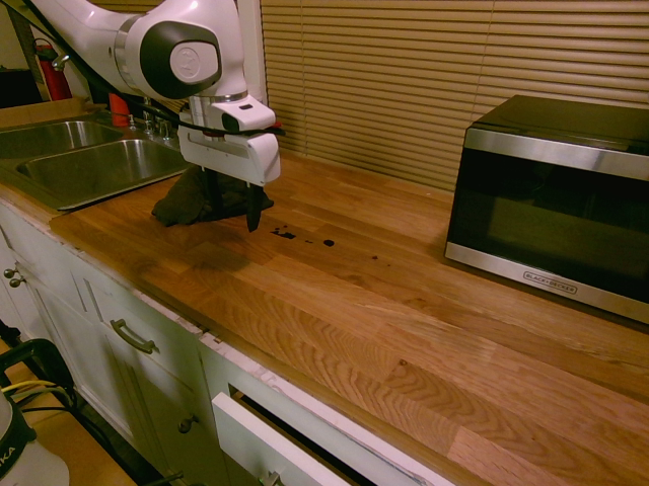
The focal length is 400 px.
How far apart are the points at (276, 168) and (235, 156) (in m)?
0.064
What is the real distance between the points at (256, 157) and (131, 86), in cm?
17.3
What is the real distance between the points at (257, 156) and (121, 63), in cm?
19.2
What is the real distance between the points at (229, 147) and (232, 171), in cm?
3.7
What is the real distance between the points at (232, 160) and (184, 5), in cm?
20.5
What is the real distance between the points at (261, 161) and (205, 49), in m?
0.154
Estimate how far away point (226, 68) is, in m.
0.537
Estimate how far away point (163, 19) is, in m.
0.448
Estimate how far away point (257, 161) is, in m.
0.564
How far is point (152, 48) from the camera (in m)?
0.441
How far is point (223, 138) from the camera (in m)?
0.589
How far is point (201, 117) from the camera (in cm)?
56.6
